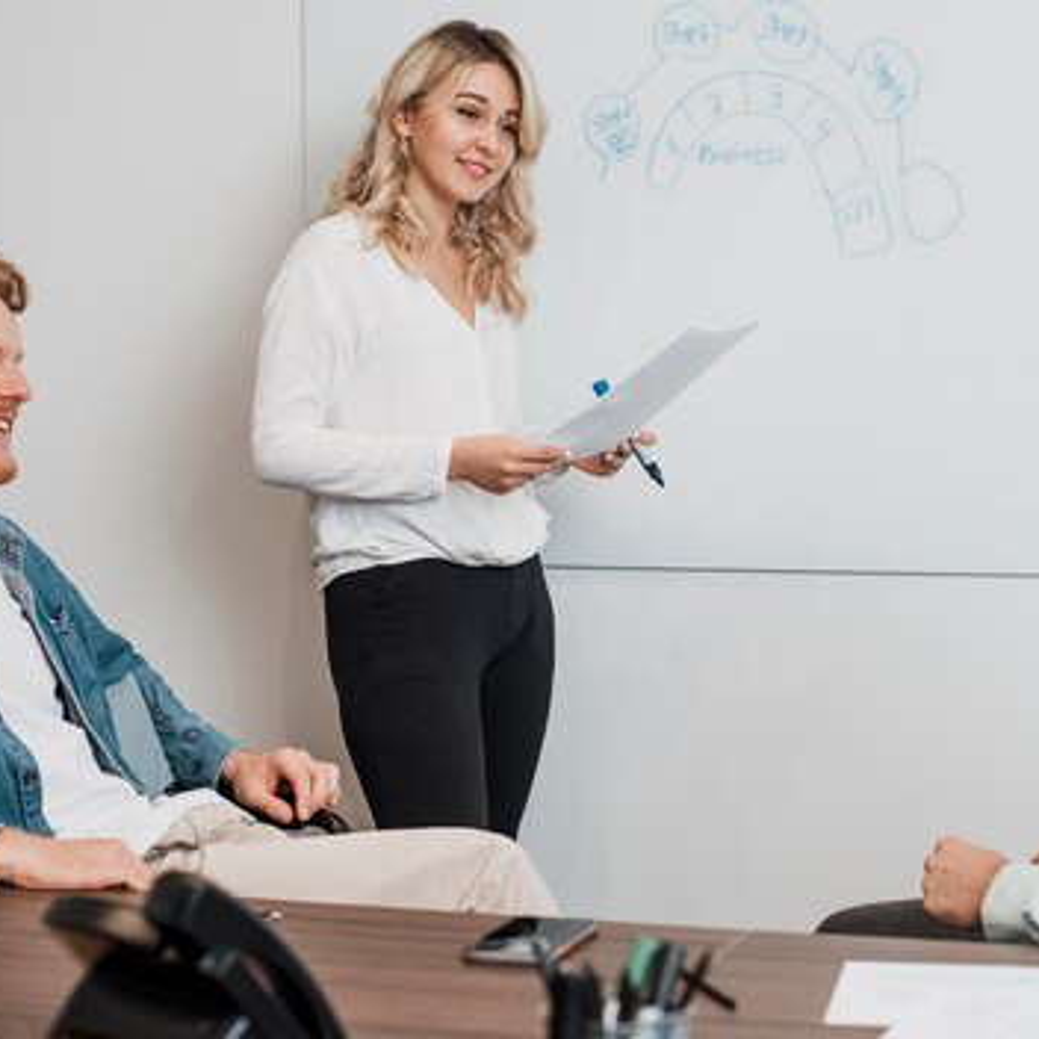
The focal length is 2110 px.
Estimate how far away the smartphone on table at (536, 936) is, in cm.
180.8
